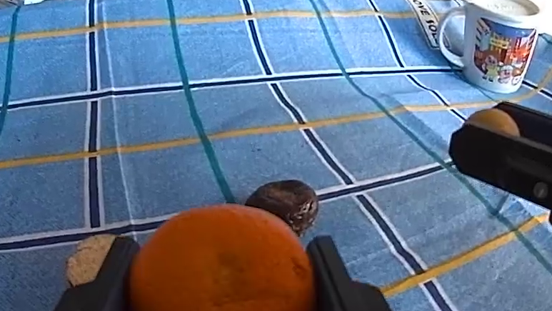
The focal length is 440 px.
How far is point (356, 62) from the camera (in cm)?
42.8
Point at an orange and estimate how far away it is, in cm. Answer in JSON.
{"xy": [221, 284], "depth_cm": 9.1}
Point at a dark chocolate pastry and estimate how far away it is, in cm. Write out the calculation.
Pixel: (292, 201)
Opposite edges: (261, 186), (316, 217)
Apparent size = √((316 - 261)² + (217 - 186)²) = 63 px
Real size ≈ 3.4 cm
Depth = focal length · real size / apparent size = 440 · 3.4 / 63 = 23.7 cm
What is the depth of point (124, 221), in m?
0.233
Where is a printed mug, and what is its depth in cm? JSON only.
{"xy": [498, 42], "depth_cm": 38.2}
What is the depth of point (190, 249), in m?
0.095
